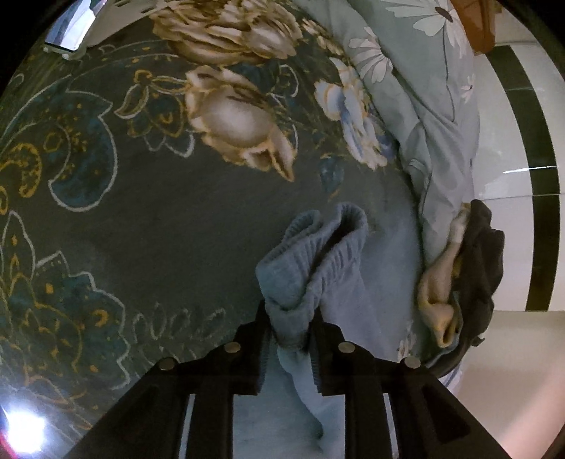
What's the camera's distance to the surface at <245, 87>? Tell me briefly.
About 156 mm.
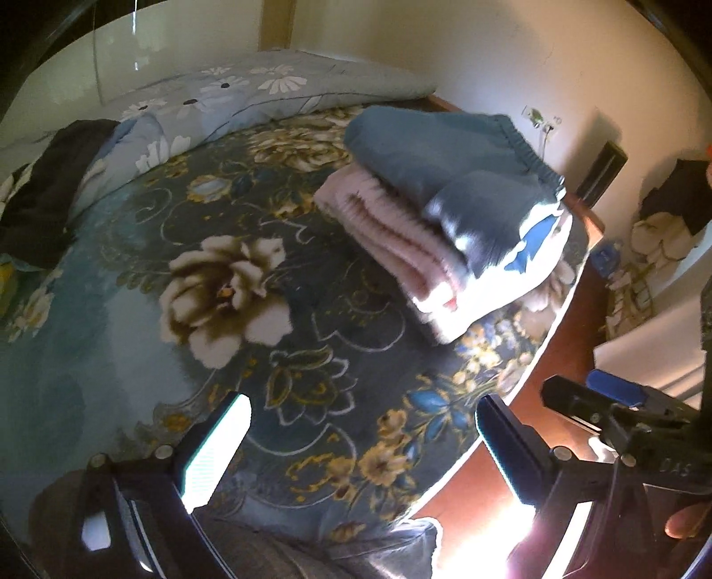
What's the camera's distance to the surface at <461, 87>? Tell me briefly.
About 1281 mm.
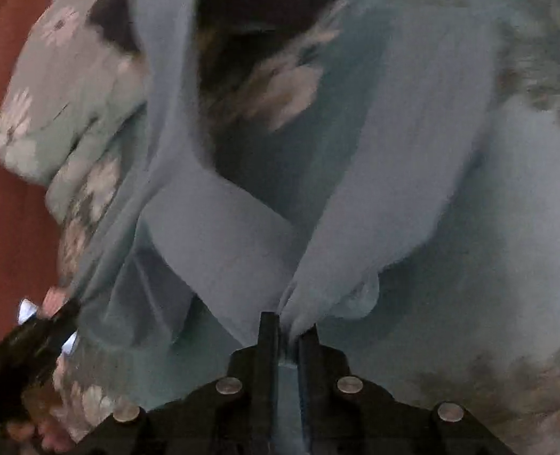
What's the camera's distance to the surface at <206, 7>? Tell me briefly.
About 284 mm.
